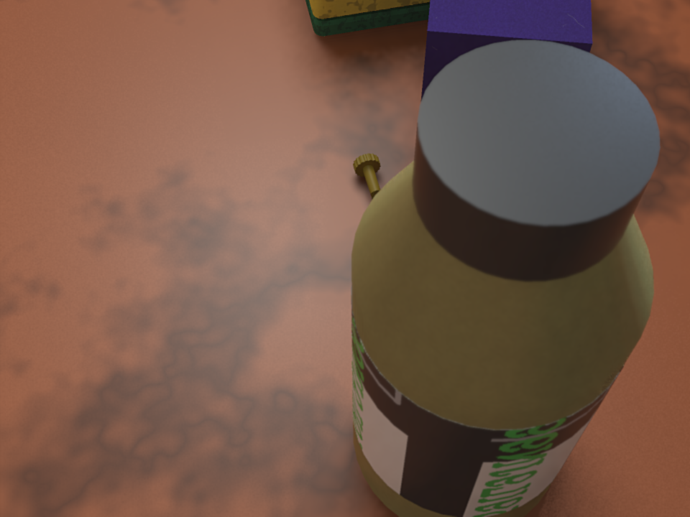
Q1. Please estimate how far the bottle at column 500, row 280 lies from the spot at pixel column 511, row 24.
A1. about 4.6 inches

Q2. camera to the bottle at column 500, row 280 distance pls
A2. about 4.5 inches

Q3. For this image, determine the depth of the spot at pixel column 512, row 47.
A3. about 4.6 inches

Q4. how far away is the spot at pixel column 468, row 191 from the camera in this shot
A4. about 4.1 inches

